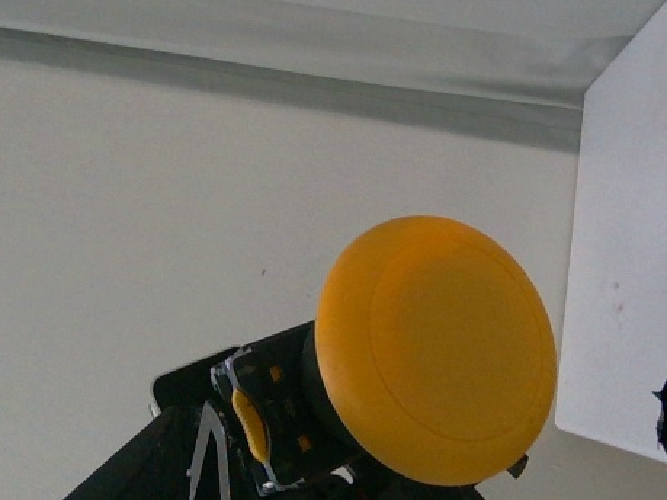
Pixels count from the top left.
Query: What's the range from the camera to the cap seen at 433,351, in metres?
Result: 0.073
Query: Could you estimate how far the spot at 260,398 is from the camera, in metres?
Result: 0.092
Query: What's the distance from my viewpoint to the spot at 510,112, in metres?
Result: 0.838
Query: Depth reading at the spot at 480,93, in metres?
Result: 0.840
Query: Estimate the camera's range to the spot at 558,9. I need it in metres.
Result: 0.634
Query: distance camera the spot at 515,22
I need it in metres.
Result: 0.663
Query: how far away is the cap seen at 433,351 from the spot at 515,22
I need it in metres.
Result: 0.678
